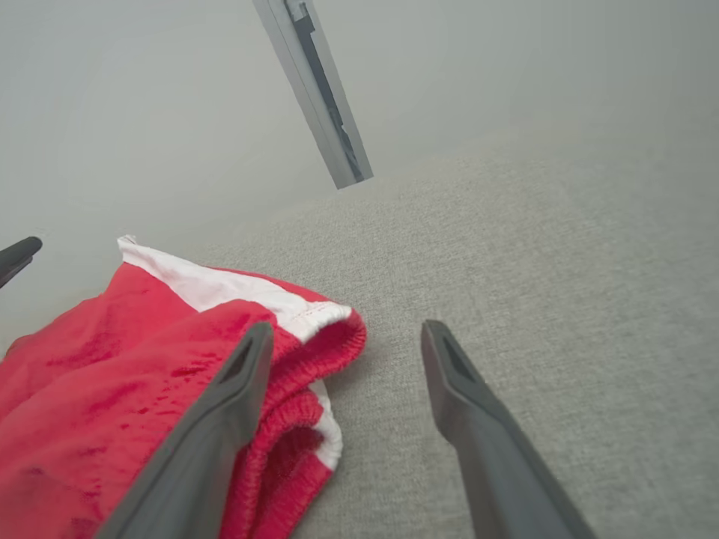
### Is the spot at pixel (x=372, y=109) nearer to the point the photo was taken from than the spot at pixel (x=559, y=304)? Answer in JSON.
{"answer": false}

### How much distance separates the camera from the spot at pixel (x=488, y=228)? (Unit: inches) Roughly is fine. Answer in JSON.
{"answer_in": 8}

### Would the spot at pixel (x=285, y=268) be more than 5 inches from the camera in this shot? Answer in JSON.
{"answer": true}

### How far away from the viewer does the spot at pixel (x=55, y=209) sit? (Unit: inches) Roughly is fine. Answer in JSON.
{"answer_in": 26}

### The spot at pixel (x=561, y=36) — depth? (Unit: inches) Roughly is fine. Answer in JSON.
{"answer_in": 21}

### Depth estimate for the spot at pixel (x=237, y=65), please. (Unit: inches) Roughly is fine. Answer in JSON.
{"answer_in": 21}

